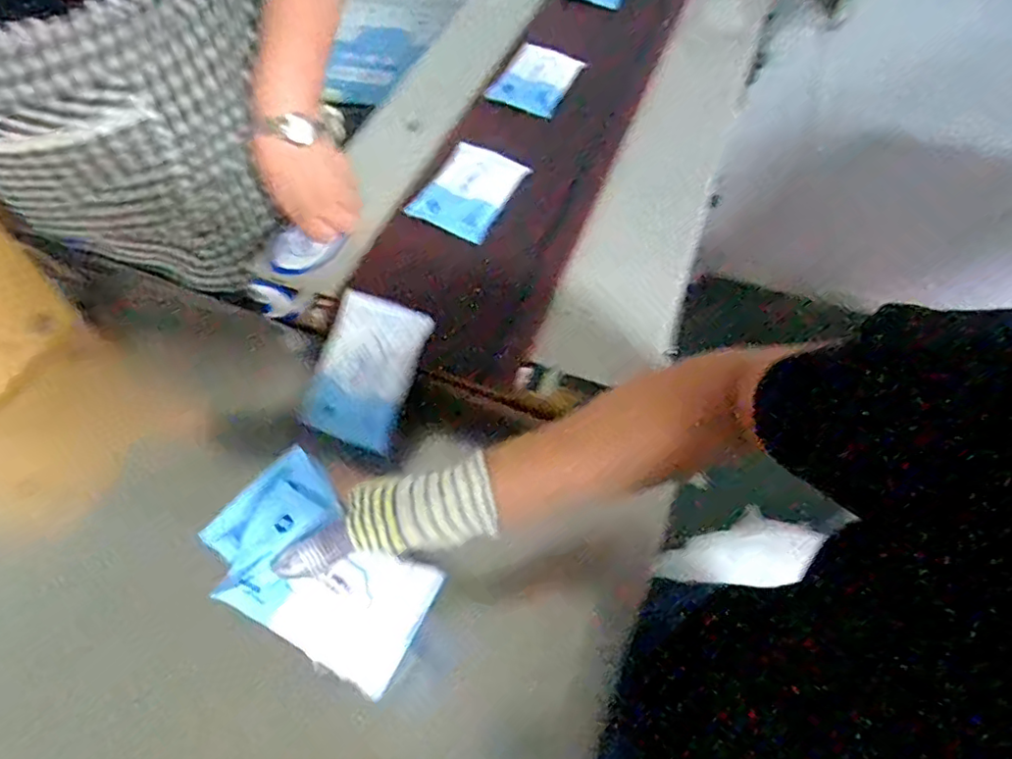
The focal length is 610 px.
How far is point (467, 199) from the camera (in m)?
0.689
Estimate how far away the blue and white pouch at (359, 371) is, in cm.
58.1
